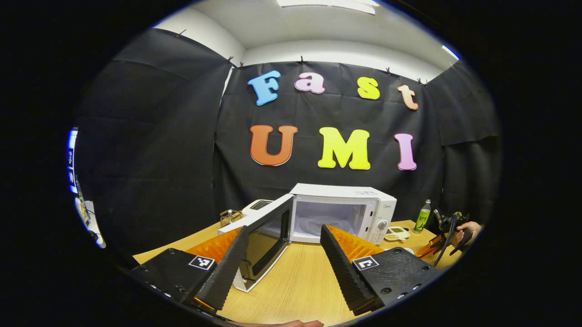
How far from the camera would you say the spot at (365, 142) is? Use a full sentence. The estimated depth of the spot at (365, 142) from the camera is 84.0 cm.
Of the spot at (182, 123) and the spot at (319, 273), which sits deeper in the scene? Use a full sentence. Seen from the camera, of the spot at (182, 123) and the spot at (319, 273) the further one is the spot at (182, 123).
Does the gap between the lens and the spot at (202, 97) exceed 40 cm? yes
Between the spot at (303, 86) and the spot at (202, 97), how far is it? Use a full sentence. The spot at (202, 97) and the spot at (303, 86) are 71.1 cm apart.
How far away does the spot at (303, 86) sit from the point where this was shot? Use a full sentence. Seen from the camera, the spot at (303, 86) lies at a depth of 90.0 cm.
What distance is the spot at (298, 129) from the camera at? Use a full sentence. The depth of the spot at (298, 129) is 90.5 cm.
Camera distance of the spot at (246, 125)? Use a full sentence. The z-distance from the camera to the spot at (246, 125) is 92.7 cm.
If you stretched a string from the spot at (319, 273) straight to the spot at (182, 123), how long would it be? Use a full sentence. The segment joining the spot at (319, 273) and the spot at (182, 123) has a length of 102.6 cm.
